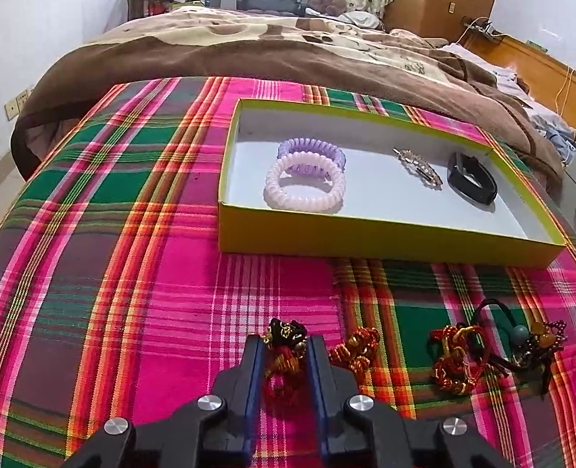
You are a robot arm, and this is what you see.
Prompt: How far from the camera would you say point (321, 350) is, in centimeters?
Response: About 10.2 centimeters from the camera.

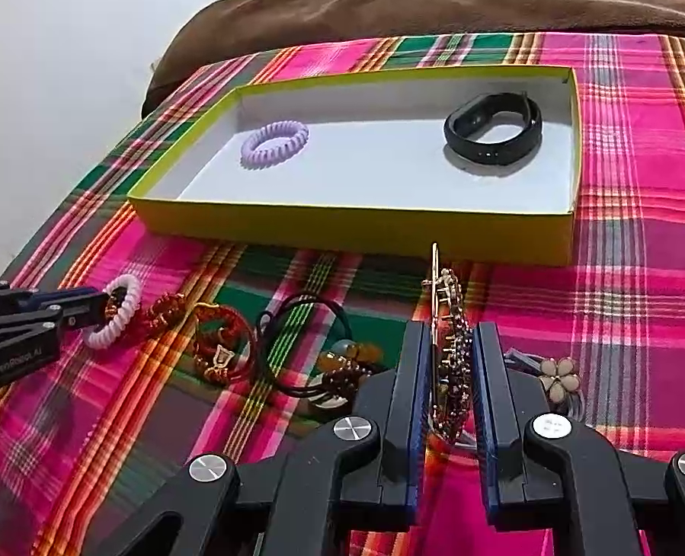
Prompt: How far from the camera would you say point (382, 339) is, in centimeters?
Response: About 20.5 centimeters from the camera.

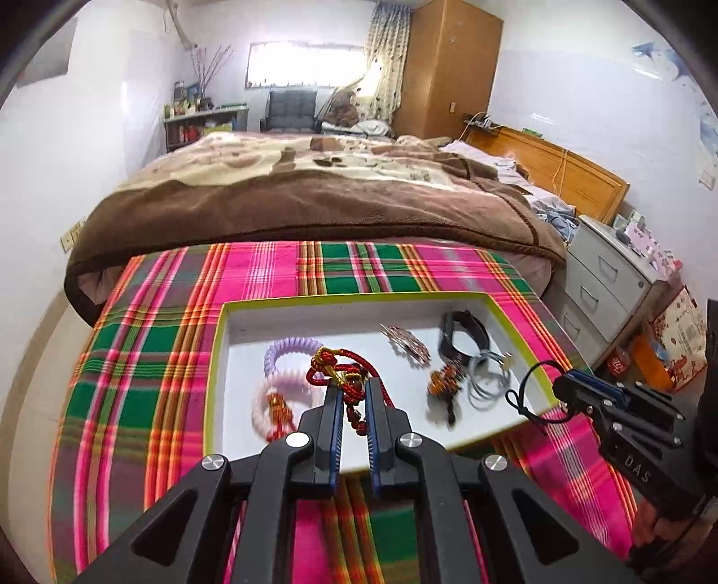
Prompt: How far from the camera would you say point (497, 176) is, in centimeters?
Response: About 117.7 centimeters from the camera.

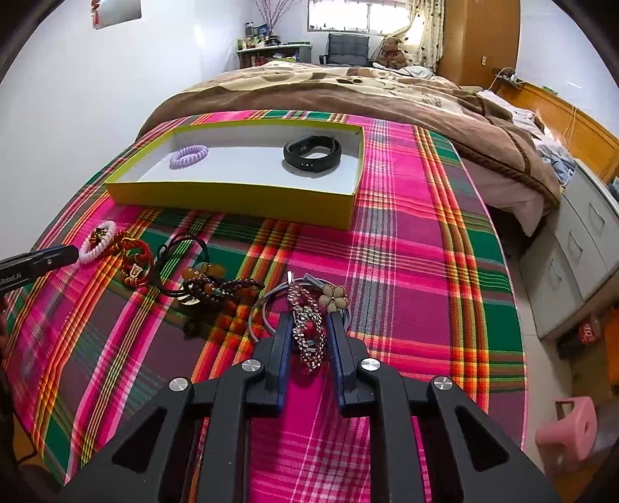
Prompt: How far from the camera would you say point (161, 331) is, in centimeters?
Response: About 12.5 centimeters from the camera.

